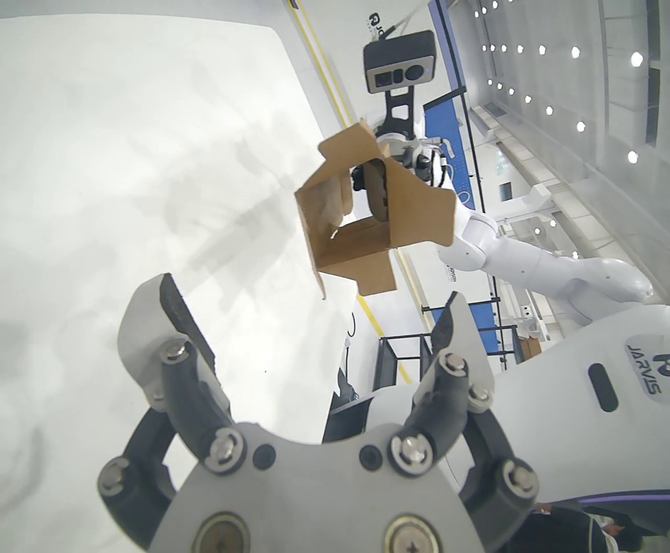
1. Is the spot at pixel (x=104, y=73) more in the foreground than the spot at pixel (x=56, y=393)?
no
2. Is the spot at pixel (x=110, y=346) out past 83 mm from the camera?
yes
3. The spot at pixel (x=581, y=303) or the spot at pixel (x=86, y=516): which one is nearer the camera?
the spot at pixel (x=86, y=516)
4. What's the difference between how far the spot at pixel (x=385, y=358) is and how far the spot at pixel (x=178, y=279) is from the camera? No need to be exact.
2061 mm
